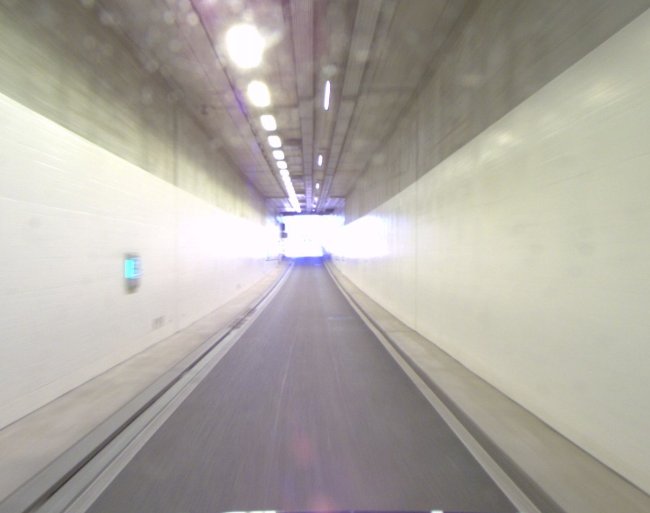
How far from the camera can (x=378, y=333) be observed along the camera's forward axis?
10722 millimetres

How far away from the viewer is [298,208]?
4080cm

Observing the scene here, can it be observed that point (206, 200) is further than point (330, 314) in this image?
No

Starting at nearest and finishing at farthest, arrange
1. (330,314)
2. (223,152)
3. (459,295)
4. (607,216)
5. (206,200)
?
1. (607,216)
2. (459,295)
3. (206,200)
4. (330,314)
5. (223,152)

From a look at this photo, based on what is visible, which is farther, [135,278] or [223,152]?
[223,152]

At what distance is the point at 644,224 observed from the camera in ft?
10.8

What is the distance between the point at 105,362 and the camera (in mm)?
6369

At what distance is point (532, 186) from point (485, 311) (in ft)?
5.87

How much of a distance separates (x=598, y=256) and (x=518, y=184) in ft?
5.15

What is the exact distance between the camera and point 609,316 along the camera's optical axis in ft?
11.8

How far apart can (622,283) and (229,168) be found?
1454 cm

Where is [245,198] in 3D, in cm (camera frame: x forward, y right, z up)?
(2065, -343, 247)

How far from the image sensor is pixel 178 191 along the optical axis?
1007cm

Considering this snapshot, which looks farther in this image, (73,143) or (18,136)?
(73,143)

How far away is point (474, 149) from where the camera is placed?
6.49m

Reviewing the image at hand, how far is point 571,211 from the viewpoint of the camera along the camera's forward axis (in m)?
4.13

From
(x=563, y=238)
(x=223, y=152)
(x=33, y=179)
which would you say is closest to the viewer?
(x=563, y=238)

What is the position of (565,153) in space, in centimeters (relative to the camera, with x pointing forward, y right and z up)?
(425, 192, 83)

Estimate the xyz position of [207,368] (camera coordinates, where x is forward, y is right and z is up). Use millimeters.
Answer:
(7530, -1860, -1754)

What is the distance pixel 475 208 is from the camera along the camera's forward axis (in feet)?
21.0

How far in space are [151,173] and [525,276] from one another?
621 cm

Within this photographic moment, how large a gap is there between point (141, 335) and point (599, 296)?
6.47m

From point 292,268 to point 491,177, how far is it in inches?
1300
